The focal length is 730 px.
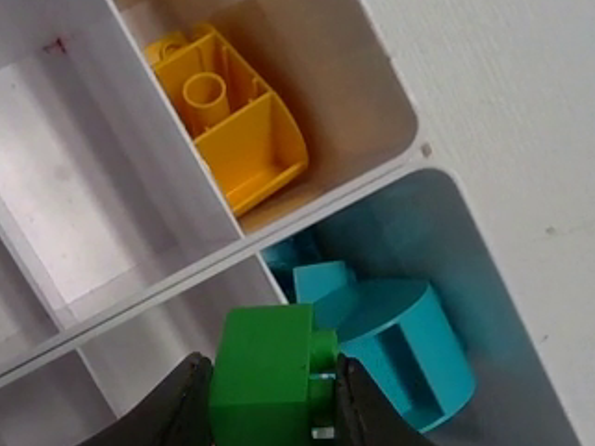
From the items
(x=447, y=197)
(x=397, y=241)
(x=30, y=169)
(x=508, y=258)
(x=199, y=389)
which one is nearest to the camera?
(x=199, y=389)

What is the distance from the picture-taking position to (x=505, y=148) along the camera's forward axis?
13.23 inches

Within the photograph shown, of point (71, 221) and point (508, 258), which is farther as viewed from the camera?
point (508, 258)

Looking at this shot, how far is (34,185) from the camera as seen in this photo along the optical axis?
0.273m

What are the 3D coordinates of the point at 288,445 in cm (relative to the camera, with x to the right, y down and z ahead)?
(-0.2, 4.2, 13.3)

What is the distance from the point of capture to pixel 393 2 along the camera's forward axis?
0.324m

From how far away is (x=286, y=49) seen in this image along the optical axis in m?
0.218

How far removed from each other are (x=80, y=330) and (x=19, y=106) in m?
0.119

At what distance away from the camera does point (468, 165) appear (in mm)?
330

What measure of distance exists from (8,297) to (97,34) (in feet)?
0.365

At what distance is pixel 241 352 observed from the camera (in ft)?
0.469

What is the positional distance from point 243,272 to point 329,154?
2.02 inches

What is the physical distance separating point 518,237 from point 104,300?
0.620ft

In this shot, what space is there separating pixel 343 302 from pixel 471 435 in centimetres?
5.8

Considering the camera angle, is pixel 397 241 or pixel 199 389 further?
pixel 397 241

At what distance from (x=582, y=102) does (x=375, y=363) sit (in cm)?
21.5

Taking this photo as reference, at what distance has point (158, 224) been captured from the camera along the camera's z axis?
0.284m

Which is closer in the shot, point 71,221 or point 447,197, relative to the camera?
point 447,197

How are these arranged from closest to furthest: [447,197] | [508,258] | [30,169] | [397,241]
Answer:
[447,197] < [397,241] < [30,169] < [508,258]

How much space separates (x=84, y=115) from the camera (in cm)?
27.9

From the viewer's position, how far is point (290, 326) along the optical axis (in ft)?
0.490

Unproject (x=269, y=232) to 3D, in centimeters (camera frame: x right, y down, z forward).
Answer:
(-0.7, 0.3, 18.1)

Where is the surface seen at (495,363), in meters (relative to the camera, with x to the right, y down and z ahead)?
(0.055, 0.039, 0.198)
